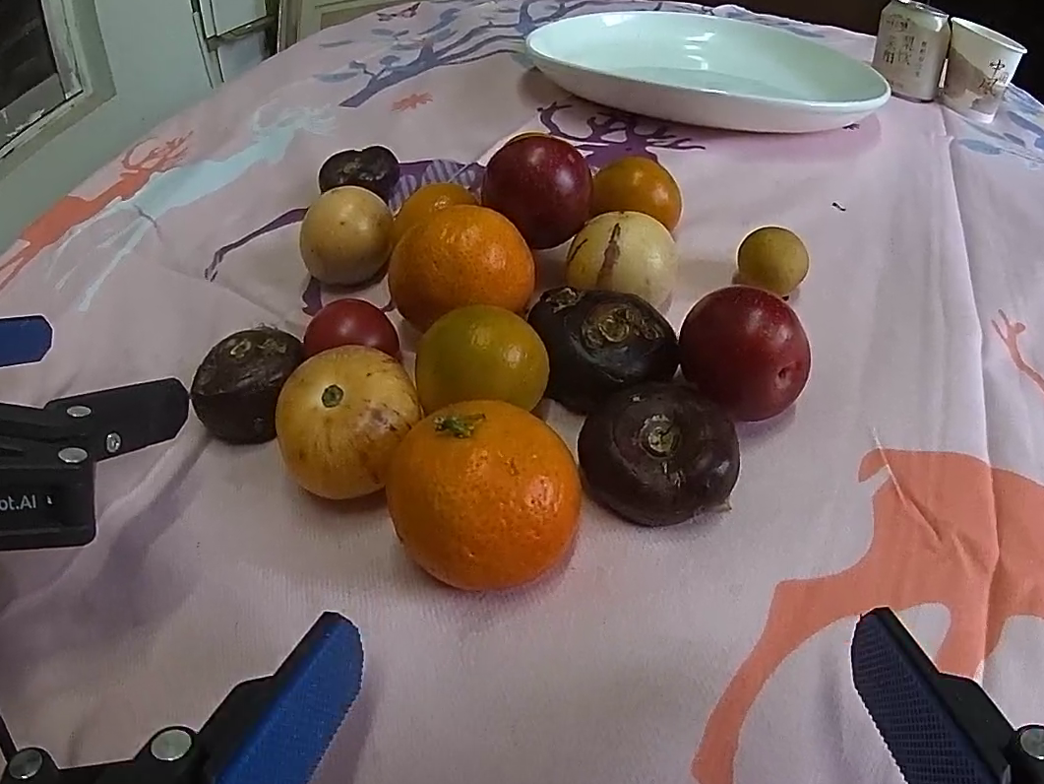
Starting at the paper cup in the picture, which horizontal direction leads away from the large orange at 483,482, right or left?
right

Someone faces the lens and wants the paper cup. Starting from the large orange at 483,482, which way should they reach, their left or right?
left

